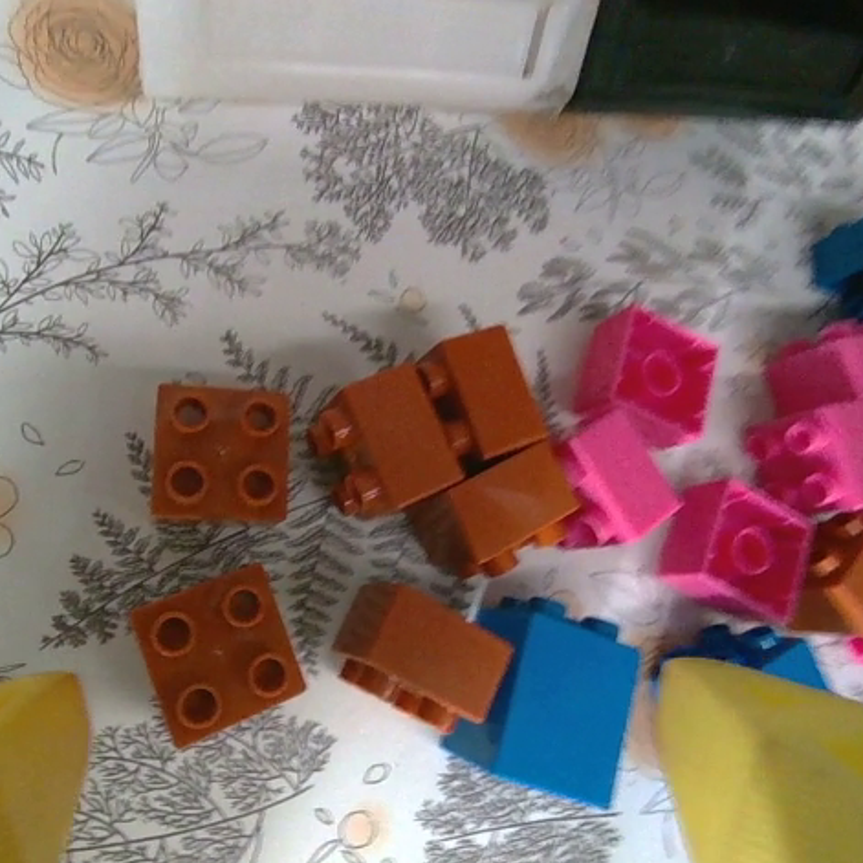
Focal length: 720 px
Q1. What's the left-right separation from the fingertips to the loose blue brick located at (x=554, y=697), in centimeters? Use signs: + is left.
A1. -4.4

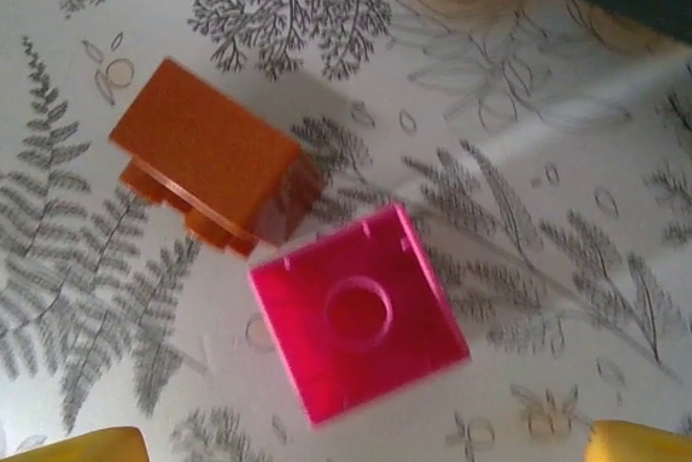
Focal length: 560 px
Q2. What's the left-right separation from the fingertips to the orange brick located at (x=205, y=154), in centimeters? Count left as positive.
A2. 2.8

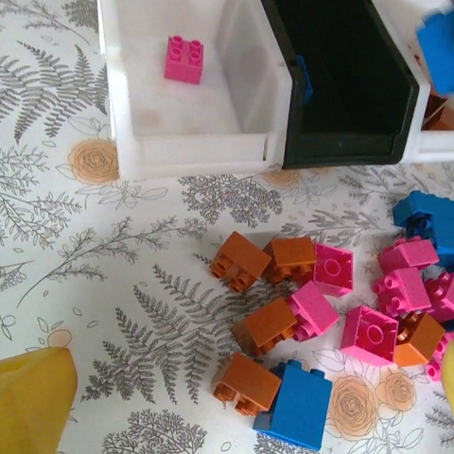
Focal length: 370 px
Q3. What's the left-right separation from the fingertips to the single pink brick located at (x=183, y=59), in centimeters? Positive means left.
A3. 6.1

